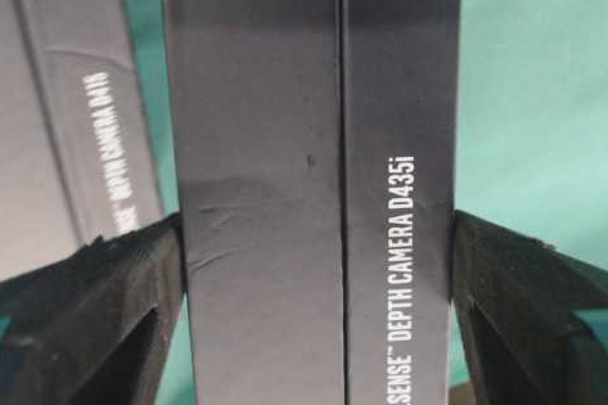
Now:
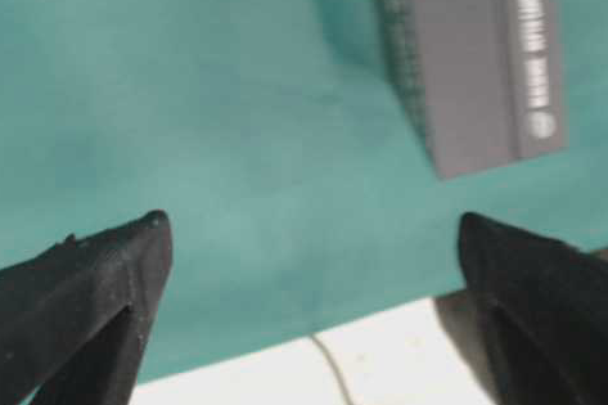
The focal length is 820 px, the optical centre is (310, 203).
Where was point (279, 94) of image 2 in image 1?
out of view
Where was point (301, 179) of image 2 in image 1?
out of view
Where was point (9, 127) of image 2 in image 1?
out of view
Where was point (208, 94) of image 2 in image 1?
out of view
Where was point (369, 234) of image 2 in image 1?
out of view
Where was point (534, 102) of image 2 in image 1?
out of view
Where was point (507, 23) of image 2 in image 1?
out of view
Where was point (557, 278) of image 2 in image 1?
on the gripper
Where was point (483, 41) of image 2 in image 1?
out of view
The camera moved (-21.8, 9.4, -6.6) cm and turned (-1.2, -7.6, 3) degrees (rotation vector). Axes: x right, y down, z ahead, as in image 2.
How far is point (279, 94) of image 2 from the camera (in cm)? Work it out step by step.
In image 1: out of view, so can't triangulate
Estimated depth ≈ 38.3 cm
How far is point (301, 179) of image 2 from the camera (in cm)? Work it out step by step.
In image 1: out of view, so can't triangulate
Estimated depth ≈ 40.9 cm
